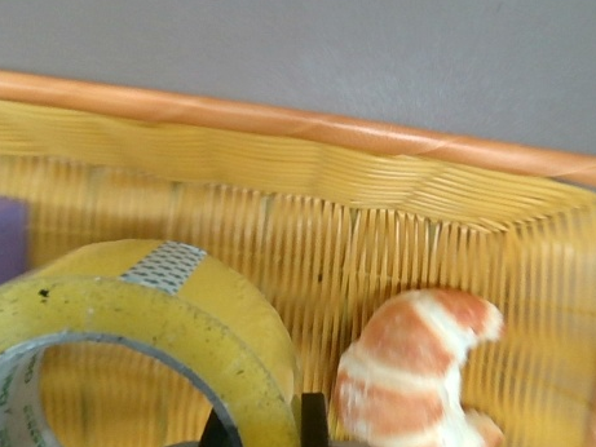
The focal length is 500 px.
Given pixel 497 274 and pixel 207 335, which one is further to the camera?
pixel 497 274

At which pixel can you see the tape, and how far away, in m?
(115, 363), 0.269 m

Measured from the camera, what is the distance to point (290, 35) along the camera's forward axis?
0.802ft

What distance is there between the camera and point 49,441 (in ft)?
0.583

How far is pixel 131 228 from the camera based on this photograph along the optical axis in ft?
0.830

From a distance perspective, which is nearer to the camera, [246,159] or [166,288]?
[166,288]

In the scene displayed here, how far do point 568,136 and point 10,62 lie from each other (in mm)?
282

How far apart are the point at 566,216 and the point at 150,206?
0.195 metres

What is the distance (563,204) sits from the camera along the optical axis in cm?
21.2

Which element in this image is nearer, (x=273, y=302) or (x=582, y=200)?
(x=582, y=200)

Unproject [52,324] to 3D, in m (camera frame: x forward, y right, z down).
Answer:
(0.121, -0.060, 0.025)

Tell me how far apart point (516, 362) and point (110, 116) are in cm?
22.0

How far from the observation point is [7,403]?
0.155 m

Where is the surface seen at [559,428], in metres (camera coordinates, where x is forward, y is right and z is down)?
(0.230, 0.123, 0.097)

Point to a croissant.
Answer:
(411, 376)

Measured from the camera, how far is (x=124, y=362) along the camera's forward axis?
0.269 meters

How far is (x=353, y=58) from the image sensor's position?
24.7 cm

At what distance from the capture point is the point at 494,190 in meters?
0.207

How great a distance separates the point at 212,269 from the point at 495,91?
0.177 meters
